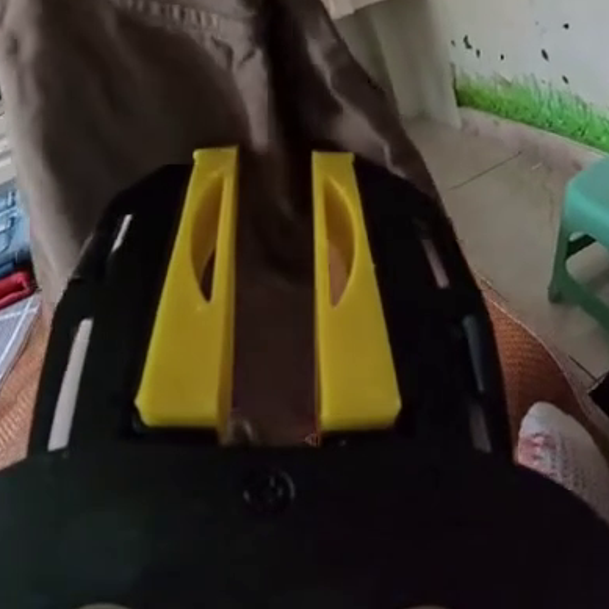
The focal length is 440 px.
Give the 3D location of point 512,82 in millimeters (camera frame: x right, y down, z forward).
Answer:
(1495, -1427, 2590)

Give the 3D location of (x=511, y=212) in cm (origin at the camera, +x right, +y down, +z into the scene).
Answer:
(118.2, -45.8, 233.3)

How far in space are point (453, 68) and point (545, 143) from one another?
110.5 cm

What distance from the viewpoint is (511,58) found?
2.454 meters

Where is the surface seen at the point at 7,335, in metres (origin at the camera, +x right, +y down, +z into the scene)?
(-1.006, 0.176, 1.339)

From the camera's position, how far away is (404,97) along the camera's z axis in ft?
12.363

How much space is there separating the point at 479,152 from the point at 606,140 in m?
1.018

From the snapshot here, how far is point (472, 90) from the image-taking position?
3081 mm

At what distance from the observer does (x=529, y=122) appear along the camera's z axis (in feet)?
8.763

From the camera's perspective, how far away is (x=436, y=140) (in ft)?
10.940

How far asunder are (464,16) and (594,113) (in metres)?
1.257

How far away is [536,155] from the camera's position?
267.3 centimetres

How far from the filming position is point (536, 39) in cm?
213.7

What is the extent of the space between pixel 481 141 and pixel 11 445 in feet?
11.167

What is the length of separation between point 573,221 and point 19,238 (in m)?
2.179

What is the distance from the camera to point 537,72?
2.303 metres

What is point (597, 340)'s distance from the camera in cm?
148.8
